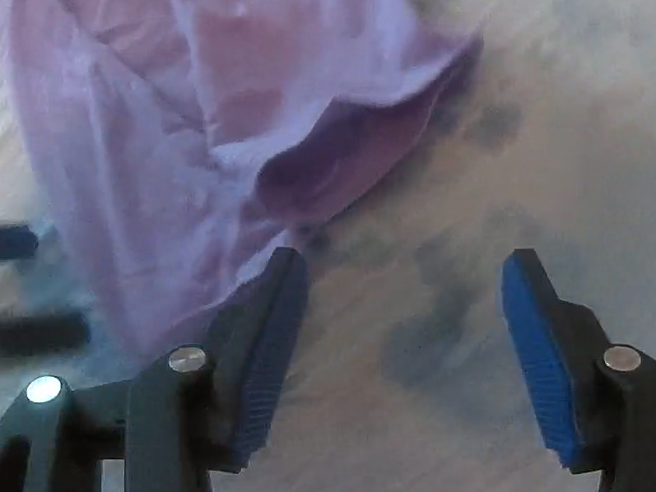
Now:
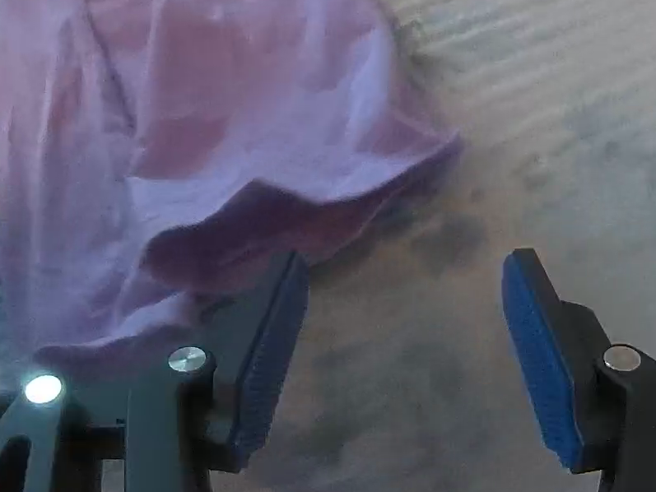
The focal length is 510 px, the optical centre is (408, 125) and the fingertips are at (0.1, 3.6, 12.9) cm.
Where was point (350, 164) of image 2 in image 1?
[398, 81]
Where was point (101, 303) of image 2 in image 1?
[208, 274]
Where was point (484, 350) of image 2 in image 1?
[556, 203]
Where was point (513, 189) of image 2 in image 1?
[530, 72]
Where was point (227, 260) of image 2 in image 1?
[319, 189]
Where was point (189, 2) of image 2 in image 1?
[213, 8]
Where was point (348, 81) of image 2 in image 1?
[372, 27]
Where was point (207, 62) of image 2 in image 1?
[247, 47]
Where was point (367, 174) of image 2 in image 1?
[416, 79]
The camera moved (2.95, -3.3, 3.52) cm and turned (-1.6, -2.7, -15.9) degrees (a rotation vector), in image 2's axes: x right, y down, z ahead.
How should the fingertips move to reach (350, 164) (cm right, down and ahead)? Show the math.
Match in image 1: (398, 81)
Lens distortion: small
With the camera's turn undone = (398, 81) rotated by (1.6, 2.7, 15.9) degrees = (436, 69)
Shift in y = 69 - 164 = -95 px
Pixels from centre = 69 - 125 = -56 px
Depth = (focal length * move down - pixels from centre * move ahead) / shift = (510 * (-3.3) - (-56) * 3.52) / (-95) = (-1683 - (-197.12)) / (-95) = -1485.88 / (-95) = 15.6 cm
Right of the camera = (x - centre x) * depth / focal length = (350 - 408) * 15.6 / 510 = -1.8 cm
Down from the camera = (y - centre y) * depth / focal length = (164 - 125) * 15.6 / 510 = 1.2 cm
From the fingertips = (right, down, depth) - fingertips = (-1.8, 1.2, 15.6) - (0.1, 3.6, 12.9) = (-1.9, -2.4, 2.7) cm
Between the fingers? no
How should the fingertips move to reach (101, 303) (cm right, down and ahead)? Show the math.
Match in image 1: (208, 274)
Lens distortion: too large to triangulate
Depth by eye: about 15.5 cm
Right of the camera: about -11.3 cm
Down from the camera: about 6.6 cm
From the fingertips = (right, down, depth) - fingertips = (-11.3, 6.6, 15.5) - (0.1, 3.6, 12.9) = (-11.4, 3.0, 2.6) cm
Between the fingers? no
